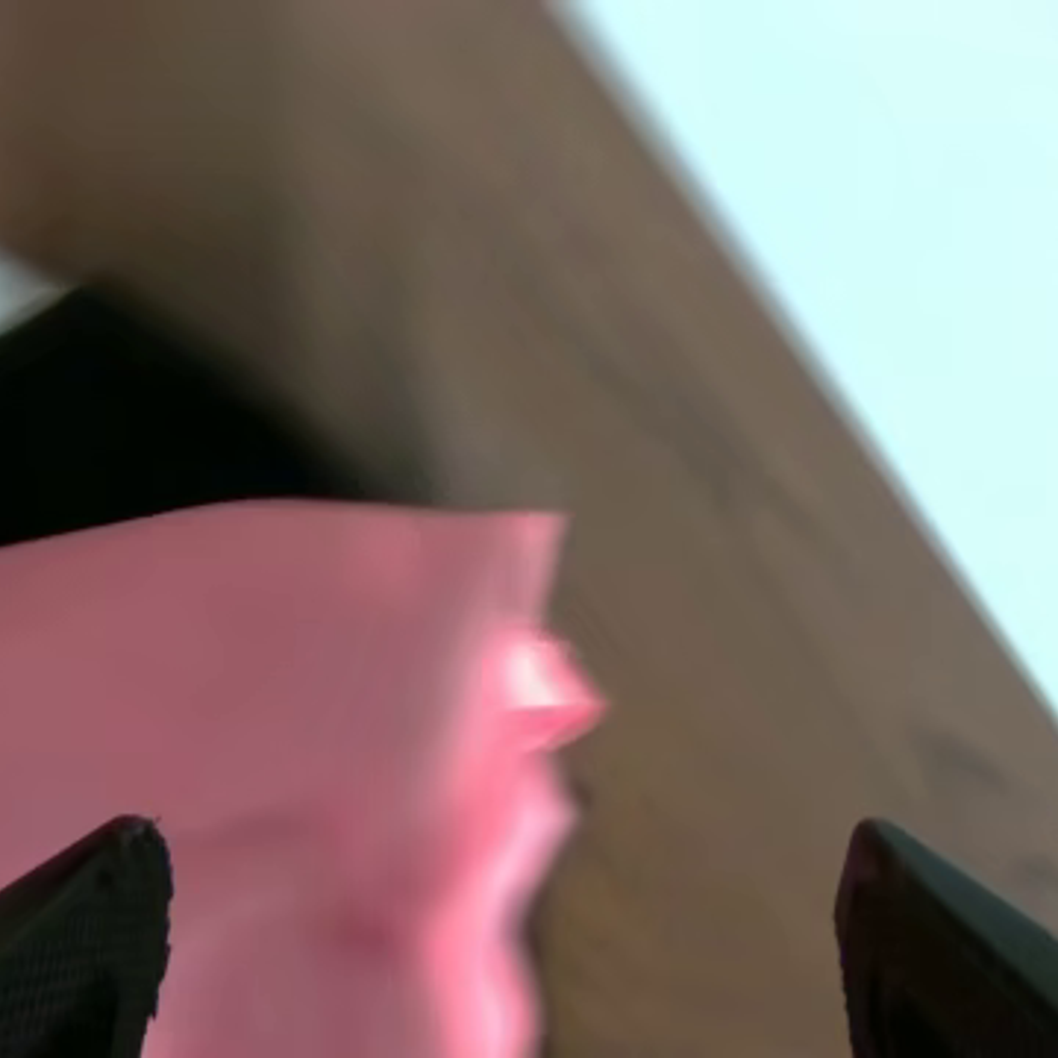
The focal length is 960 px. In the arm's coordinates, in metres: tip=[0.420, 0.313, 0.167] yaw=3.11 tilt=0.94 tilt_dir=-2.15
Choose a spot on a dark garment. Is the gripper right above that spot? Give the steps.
Dark garment: pixel (86, 427)
Going straight down, the gripper lands at: (61, 842)
Gap right in the picture ≈ -0.016 m, after correcting for the viewing angle (in raw pixels, the point is right of the landing spot)
Gap up in the picture ≈ 0.094 m
Picture right, in the arm's axes = (cos(yaw), sin(yaw)) = (cos(3.11), sin(3.11)) = (-1.000, 0.032)
Picture up, in the arm's axes = (-sin(yaw), cos(yaw)) = (-0.032, -1.000)
Move = gap right · picture right + gap up · picture up = -0.016 · (-1.000, 0.032) + 0.094 · (-0.032, -1.000) = (0.013, -0.095) m
Goal = tip + move = (0.420, 0.313) + (0.013, -0.095) = (0.433, 0.218) m
Distance to move = √(0.013² + (-0.095)²) = 0.096 m
Lined up (within 0.02 m)? 0.096 ≥ 0.02, so no
